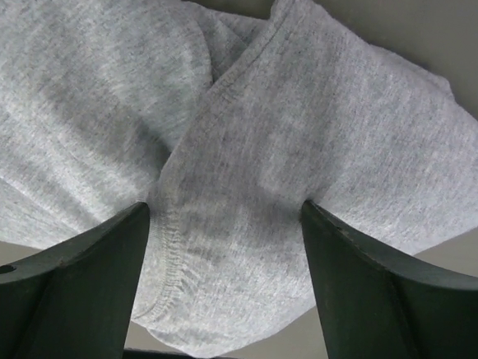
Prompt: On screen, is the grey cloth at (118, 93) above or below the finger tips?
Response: above

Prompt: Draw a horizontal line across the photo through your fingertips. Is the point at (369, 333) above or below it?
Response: below

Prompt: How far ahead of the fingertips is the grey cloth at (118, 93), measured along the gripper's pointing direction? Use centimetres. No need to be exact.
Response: 3

